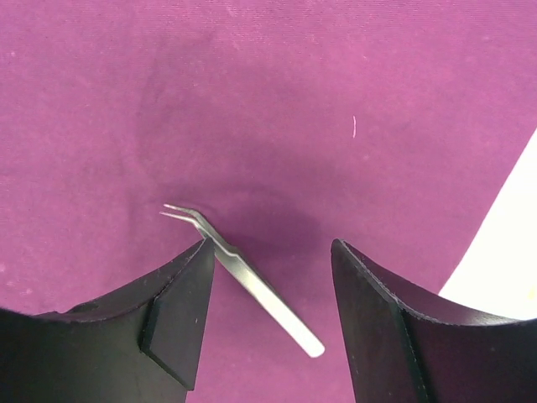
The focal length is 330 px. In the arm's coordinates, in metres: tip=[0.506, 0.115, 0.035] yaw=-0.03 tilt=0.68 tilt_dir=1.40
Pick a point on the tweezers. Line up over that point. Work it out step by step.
Tweezers: pixel (252, 278)
Going straight down, the gripper lands at: (268, 235)
Offset right in the picture ≈ -0.008 m
Offset up in the picture ≈ -0.021 m
Picture right, in the arm's axes = (cos(yaw), sin(yaw)) = (cos(-0.03), sin(-0.03)) = (1.000, -0.030)
Picture up, in the arm's axes = (-sin(yaw), cos(yaw)) = (0.030, 1.000)
Move = offset right * picture right + offset up * picture up = -0.008 * (1.000, -0.030) + (-0.021) * (0.030, 1.000) = (-0.009, -0.021) m
Goal = tip + move = (0.506, 0.115) + (-0.009, -0.021) = (0.497, 0.094) m
Length of the move = sqrt((-0.009)^2 + (-0.021)^2) = 0.023 m
Lined up to begin with (within 0.02 m)? 0.023 >= 0.02, so no
